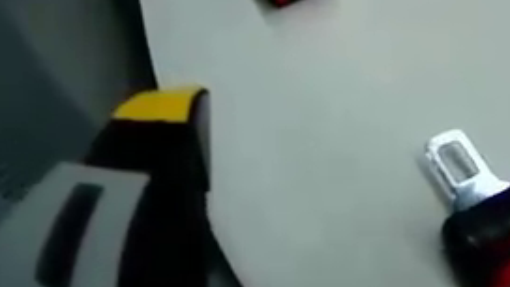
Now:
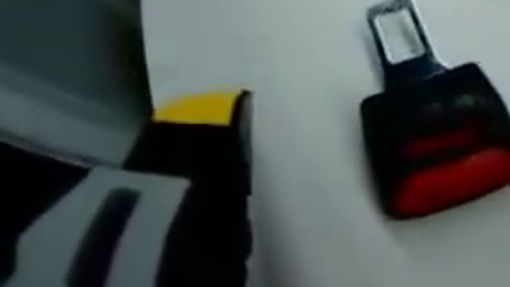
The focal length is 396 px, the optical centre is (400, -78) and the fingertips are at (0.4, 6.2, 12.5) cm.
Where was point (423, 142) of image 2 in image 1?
[503, 240]
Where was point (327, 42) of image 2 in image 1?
[389, 175]
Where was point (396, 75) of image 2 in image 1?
[463, 196]
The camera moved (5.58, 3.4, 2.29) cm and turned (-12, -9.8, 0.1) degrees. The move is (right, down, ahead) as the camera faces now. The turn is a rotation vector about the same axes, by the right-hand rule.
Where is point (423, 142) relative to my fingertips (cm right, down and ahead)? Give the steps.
Same point in image 1: (503, 240)
Lens distortion: too large to triangulate
Depth by eye ≈ 10.5 cm
Right of the camera ≈ 0.7 cm
Down from the camera ≈ 6.5 cm
Offset = (right, down, depth) - fingertips = (0.7, 6.5, 10.5) - (0.4, 6.2, 12.5) = (0.3, 0.3, -2.0) cm
Would the fingertips close on that exact spot? yes
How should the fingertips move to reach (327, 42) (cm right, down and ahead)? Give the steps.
Same point in image 1: (389, 175)
Lens distortion: large, but it mostly cancels out here
With the camera's turn undone = (389, 175) rotated by (12, 9.8, -0.1) degrees = (455, 72)
Shift in x = 455 - 327 = 128 px
Pixels from centre = 455 - 400 = 55 px
Depth = (focal length × move right - pixels from centre × move ahead) / shift = (396 × 5.58 - 55 × 2.29) / 128 = (2209.68 - 125.95) / 128 = 2083.73 / 128 = 16.3 cm
Right of the camera ≈ -3.1 cm
Down from the camera ≈ 5.1 cm
Offset = (right, down, depth) - fingertips = (-3.1, 5.1, 16.3) - (0.4, 6.2, 12.5) = (-3.5, -1.1, 3.8) cm
Would the fingertips close on that exact spot? no
